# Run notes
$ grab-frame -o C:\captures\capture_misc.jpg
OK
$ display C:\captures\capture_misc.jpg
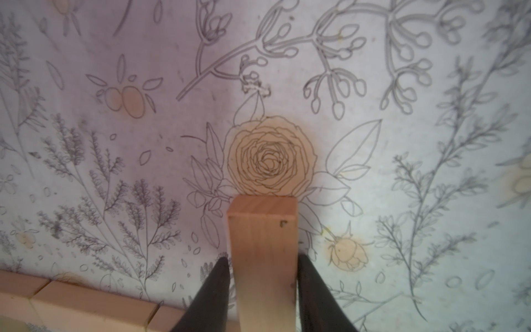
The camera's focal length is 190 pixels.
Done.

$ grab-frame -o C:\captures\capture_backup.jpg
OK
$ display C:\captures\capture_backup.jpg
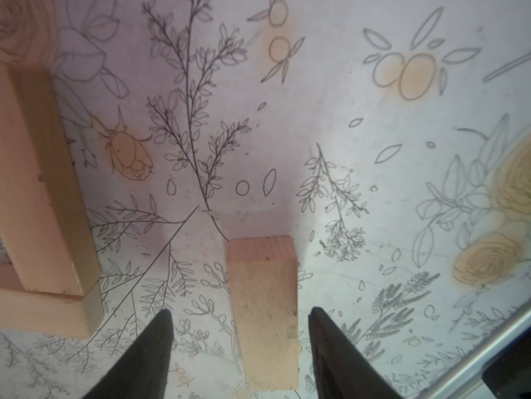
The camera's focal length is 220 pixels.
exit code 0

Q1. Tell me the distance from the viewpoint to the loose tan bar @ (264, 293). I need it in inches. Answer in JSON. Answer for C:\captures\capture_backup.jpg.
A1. {"estimate_in": 4}

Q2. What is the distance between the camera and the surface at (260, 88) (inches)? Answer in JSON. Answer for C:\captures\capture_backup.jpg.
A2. {"estimate_in": 3}

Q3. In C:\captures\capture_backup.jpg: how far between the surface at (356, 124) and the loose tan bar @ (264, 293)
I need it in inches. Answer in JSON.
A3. {"estimate_in": 3}

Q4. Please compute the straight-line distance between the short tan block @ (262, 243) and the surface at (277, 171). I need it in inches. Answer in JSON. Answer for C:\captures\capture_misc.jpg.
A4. {"estimate_in": 1}

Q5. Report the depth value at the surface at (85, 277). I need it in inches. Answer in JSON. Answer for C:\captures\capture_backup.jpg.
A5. {"estimate_in": 4}

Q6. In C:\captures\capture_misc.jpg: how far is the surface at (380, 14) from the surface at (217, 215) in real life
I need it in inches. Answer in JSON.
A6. {"estimate_in": 4}

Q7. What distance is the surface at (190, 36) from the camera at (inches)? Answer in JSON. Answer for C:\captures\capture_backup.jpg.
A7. {"estimate_in": 3}

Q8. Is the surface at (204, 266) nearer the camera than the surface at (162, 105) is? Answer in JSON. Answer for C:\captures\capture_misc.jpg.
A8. {"estimate": false}

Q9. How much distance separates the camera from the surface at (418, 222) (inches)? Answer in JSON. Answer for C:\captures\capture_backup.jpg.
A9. {"estimate_in": 4}

